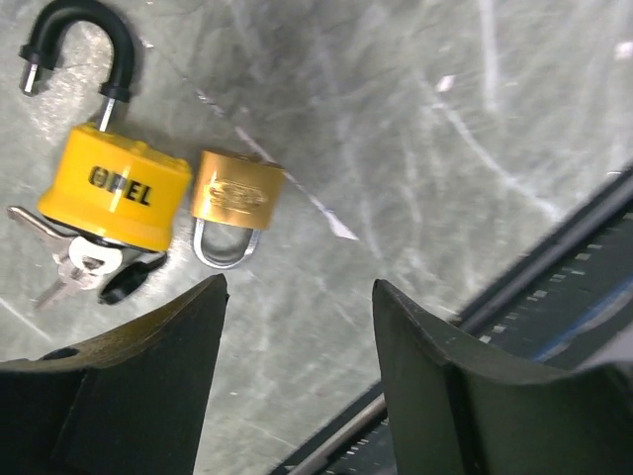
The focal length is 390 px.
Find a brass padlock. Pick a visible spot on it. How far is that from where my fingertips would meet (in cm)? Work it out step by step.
Where the fingertips would meet: pixel (299, 286), depth ≈ 14.9 cm
Brass padlock: pixel (238, 188), depth ≈ 17.0 cm
Forward = object depth − fingertip depth = 17.0 − 14.9 = 2.1 cm
Right of the fingertips ≈ -2.8 cm
Down from the fingertips ≈ -4.0 cm
Distance = √(forward² + right² + down²) = √(2.1² + (-2.8)² + (-4.0)²) = 5.3 cm
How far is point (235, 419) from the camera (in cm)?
25.6
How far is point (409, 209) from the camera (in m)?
0.21
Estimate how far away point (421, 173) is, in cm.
20.6
